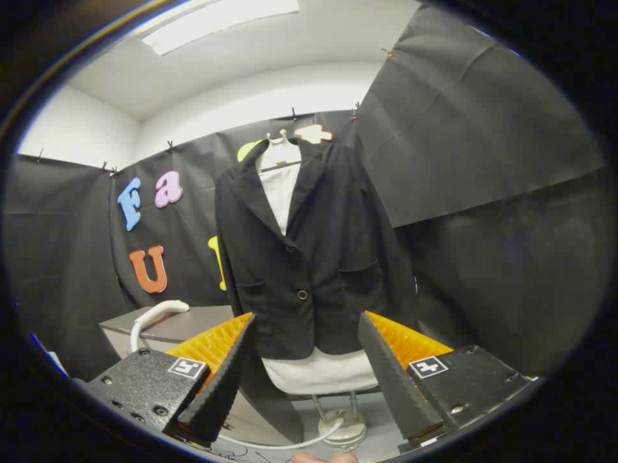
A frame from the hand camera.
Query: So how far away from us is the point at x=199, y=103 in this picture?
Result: 107.9 centimeters.
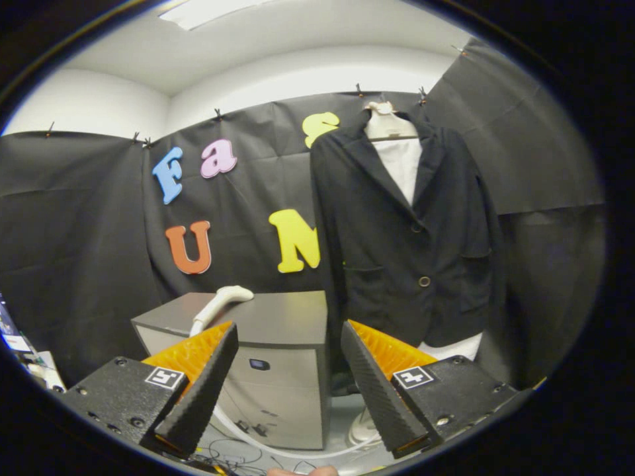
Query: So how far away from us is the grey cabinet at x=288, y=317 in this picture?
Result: 46.0 centimeters.
